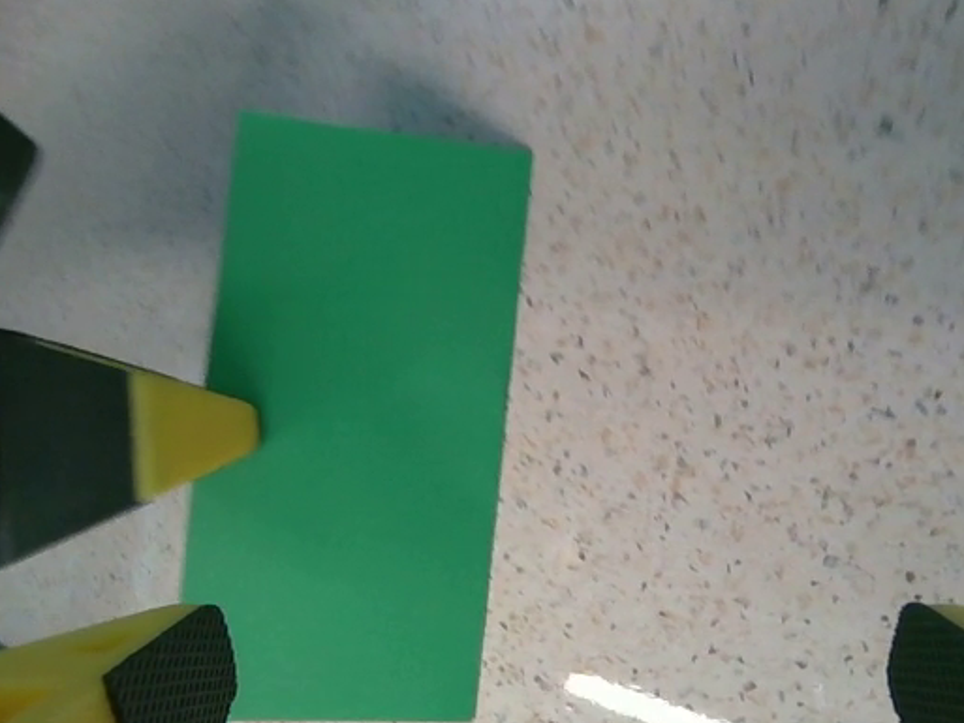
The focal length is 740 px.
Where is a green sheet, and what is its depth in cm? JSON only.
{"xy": [341, 543], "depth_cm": 23.0}
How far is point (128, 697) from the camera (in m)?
0.072
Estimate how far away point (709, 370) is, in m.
0.200
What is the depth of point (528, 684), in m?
0.233
